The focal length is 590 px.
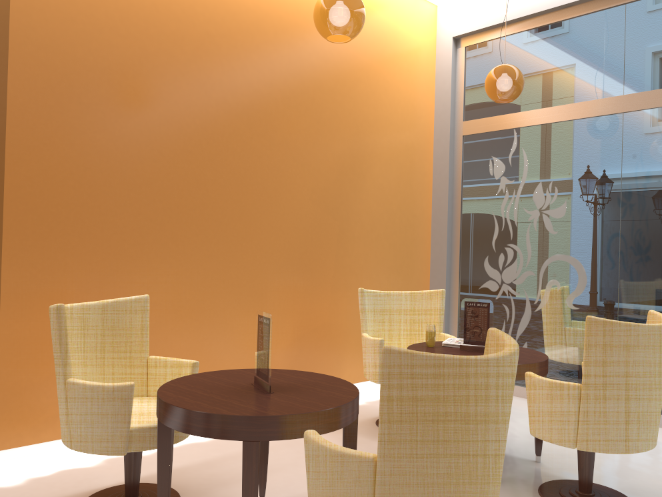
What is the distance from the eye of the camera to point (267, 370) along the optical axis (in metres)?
2.55

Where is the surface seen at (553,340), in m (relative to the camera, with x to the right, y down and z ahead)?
(1.97, 0.81, 5.24)

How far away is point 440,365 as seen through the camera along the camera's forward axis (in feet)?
5.65

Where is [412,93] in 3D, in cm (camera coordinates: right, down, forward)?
(81, -155, 588)

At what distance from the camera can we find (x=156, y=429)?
2.74 metres

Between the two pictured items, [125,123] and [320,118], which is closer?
[125,123]

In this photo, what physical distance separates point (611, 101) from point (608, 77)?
212 mm

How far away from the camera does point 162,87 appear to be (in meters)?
4.02

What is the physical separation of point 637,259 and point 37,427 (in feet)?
14.7

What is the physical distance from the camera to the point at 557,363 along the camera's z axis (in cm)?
521

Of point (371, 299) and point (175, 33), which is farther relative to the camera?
point (371, 299)

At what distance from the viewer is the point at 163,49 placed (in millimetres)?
4024

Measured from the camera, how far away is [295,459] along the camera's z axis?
365cm

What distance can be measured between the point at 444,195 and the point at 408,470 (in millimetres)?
4526

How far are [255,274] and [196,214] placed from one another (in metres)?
0.69

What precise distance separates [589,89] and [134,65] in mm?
3704

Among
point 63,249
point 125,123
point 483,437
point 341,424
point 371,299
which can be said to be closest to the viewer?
point 483,437

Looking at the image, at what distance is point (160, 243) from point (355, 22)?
6.36 ft

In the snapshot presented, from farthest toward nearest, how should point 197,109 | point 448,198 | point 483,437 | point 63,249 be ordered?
1. point 448,198
2. point 197,109
3. point 63,249
4. point 483,437

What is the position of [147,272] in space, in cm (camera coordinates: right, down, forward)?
(-123, 16, 397)

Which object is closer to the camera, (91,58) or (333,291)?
(91,58)

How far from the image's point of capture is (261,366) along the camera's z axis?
2.63 m

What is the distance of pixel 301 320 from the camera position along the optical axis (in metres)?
4.92
